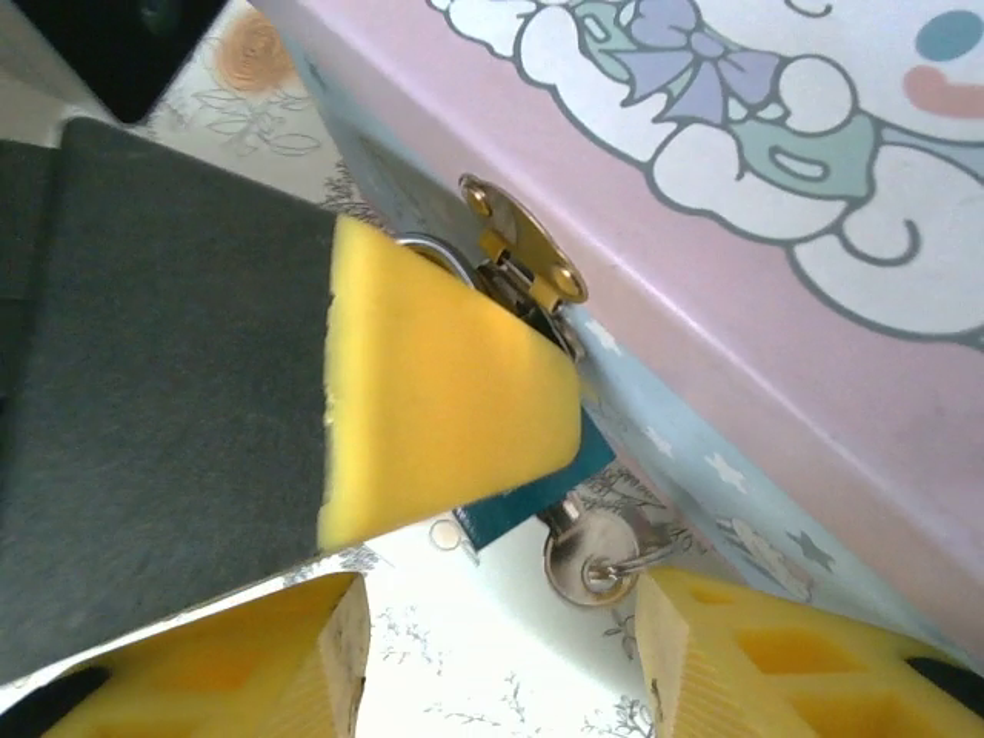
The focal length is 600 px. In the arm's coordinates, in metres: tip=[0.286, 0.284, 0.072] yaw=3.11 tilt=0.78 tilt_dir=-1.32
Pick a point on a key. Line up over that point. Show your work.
Key: pixel (585, 558)
Spot straight below the gripper: (563, 581)
Offset right in the image ~ 0.005 m
Offset up in the image ~ 0.005 m
Image right, in the arm's axes = (cos(yaw), sin(yaw)) = (cos(3.11), sin(3.11)) = (-1.000, 0.032)
Image up, in the arm's axes = (-sin(yaw), cos(yaw)) = (-0.032, -1.000)
Move = offset right * image right + offset up * image up = 0.005 * (-1.000, 0.032) + 0.005 * (-0.032, -1.000) = (-0.005, -0.005) m
Target = tip + move = (0.286, 0.284) + (-0.005, -0.005) = (0.281, 0.279) m
Length of the move = sqrt((-0.005)**2 + (-0.005)**2) = 0.007 m
Lined up before moving (within 0.02 m)? 0.007 < 0.02, so yes
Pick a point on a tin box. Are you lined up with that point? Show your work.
Tin box: pixel (800, 308)
Spot straight below the gripper: (563, 581)
Offset right in the image ~ 0.040 m
Offset up in the image ~ 0.029 m
Image right, in the arm's axes = (cos(yaw), sin(yaw)) = (cos(3.11), sin(3.11)) = (-1.000, 0.032)
Image up, in the arm's axes = (-sin(yaw), cos(yaw)) = (-0.032, -1.000)
Move = offset right * image right + offset up * image up = 0.040 * (-1.000, 0.032) + 0.029 * (-0.032, -1.000) = (-0.041, -0.028) m
Target = tip + move = (0.286, 0.284) + (-0.041, -0.028) = (0.245, 0.256) m
Length of the move = sqrt((-0.041)**2 + (-0.028)**2) = 0.050 m
Lined up (within 0.02 m)? 0.050 >= 0.02, so no
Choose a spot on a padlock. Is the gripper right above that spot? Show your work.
Padlock: pixel (511, 515)
Spot straight below the gripper: (563, 581)
Offset right in the image ~ 0.004 m
Offset up in the image ~ 0.011 m
Image right, in the arm's axes = (cos(yaw), sin(yaw)) = (cos(3.11), sin(3.11)) = (-1.000, 0.032)
Image up, in the arm's axes = (-sin(yaw), cos(yaw)) = (-0.032, -1.000)
Move = offset right * image right + offset up * image up = 0.004 * (-1.000, 0.032) + 0.011 * (-0.032, -1.000) = (-0.004, -0.011) m
Target = tip + move = (0.286, 0.284) + (-0.004, -0.011) = (0.282, 0.273) m
Length of the move = sqrt((-0.004)**2 + (-0.011)**2) = 0.012 m
Lined up (within 0.02 m)? 0.012 < 0.02, so yes
